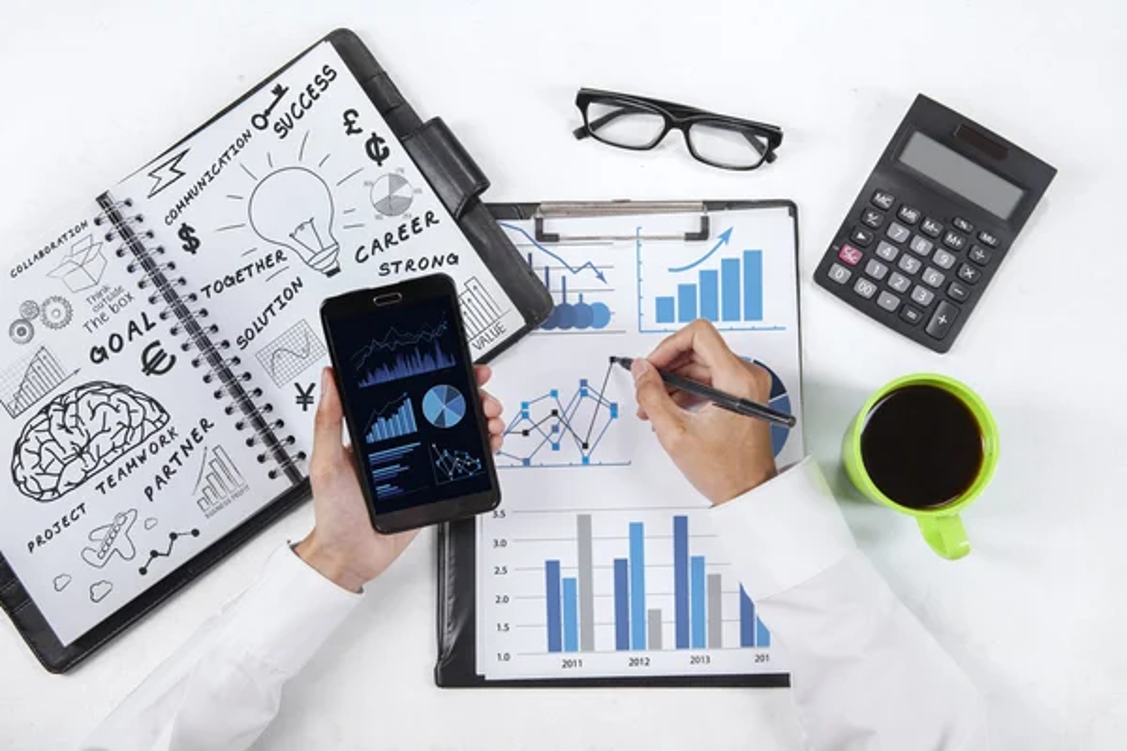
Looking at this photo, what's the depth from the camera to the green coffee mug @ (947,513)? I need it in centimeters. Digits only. 90.8
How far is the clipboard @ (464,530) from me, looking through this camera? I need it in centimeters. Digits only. 96.3
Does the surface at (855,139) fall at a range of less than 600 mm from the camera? No
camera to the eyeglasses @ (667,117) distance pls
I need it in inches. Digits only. 38.3
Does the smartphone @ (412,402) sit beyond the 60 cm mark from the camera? Yes
